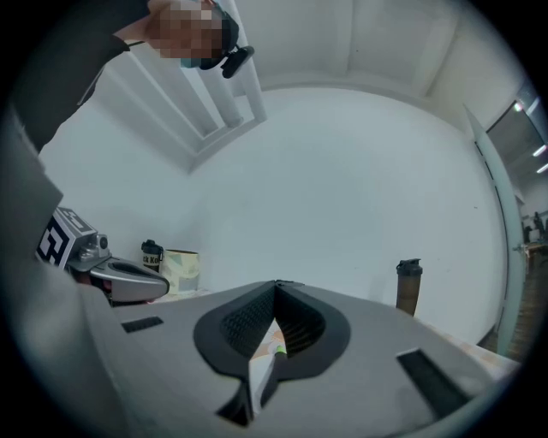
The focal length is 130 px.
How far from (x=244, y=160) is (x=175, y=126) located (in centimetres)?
56.5

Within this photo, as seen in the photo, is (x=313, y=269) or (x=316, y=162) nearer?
(x=313, y=269)

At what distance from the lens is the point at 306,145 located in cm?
68.1

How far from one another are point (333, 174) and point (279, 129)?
0.463m

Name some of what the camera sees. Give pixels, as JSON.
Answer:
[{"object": "green stem", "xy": [279, 349]}]

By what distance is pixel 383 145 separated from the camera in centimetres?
60.8

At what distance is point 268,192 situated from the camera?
0.636 meters

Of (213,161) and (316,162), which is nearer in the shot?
(316,162)

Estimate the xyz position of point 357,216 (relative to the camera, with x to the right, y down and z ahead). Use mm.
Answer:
(378, -3, 539)

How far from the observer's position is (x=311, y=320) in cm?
6.3

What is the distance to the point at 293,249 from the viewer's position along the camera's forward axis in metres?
0.548

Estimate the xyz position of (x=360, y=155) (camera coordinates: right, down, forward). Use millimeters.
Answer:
(482, -348, 613)

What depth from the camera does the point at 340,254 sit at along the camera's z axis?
51.1cm

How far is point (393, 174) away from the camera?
0.553 m

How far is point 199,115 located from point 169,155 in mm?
395

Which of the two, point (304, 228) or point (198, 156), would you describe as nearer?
point (304, 228)

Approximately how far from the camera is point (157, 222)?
61.1cm

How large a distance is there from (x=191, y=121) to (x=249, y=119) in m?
0.445
